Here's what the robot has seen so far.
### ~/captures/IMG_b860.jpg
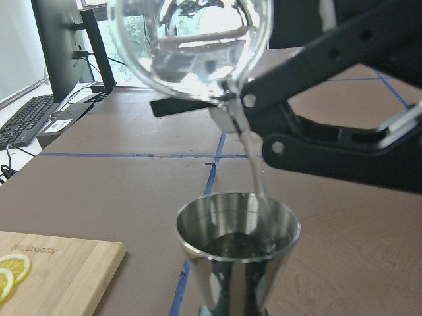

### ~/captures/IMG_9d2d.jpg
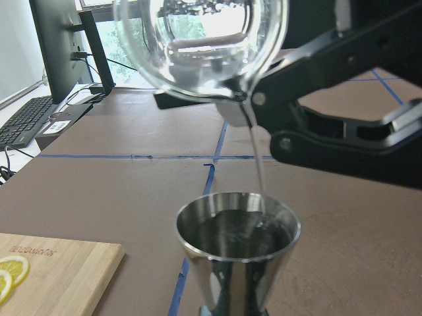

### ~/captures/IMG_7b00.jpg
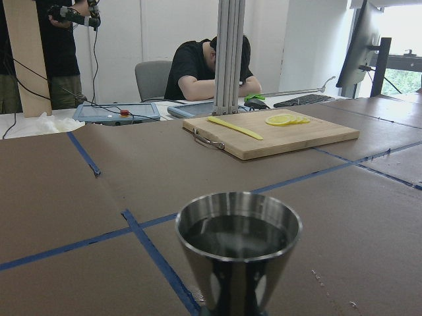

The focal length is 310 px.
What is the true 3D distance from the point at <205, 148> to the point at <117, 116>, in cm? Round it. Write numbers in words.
Fifty-seven centimetres
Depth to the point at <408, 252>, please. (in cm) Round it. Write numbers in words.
Thirty-two centimetres
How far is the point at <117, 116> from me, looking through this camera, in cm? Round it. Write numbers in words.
One hundred five centimetres
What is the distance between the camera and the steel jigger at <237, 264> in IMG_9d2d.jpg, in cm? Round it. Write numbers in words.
Thirteen centimetres
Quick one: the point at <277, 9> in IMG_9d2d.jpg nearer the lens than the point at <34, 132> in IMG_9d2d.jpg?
Yep
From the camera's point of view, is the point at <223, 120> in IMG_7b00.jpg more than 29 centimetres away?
Yep
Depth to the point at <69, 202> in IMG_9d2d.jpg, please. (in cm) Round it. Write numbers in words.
Fifty-one centimetres
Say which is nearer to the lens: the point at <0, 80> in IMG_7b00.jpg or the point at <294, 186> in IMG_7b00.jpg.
The point at <294, 186> in IMG_7b00.jpg
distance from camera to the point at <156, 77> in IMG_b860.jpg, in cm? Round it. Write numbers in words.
Sixteen centimetres
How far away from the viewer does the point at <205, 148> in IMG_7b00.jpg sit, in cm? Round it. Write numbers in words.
Fifty-nine centimetres
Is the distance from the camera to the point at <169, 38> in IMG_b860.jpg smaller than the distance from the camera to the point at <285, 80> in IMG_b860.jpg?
Nope
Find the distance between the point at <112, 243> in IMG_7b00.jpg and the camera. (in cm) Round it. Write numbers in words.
Thirty-one centimetres
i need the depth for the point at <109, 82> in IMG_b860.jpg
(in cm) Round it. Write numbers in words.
One hundred seven centimetres
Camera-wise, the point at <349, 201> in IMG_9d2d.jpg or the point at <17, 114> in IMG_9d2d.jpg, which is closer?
The point at <349, 201> in IMG_9d2d.jpg
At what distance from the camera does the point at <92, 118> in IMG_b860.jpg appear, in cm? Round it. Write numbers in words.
Eighty-one centimetres
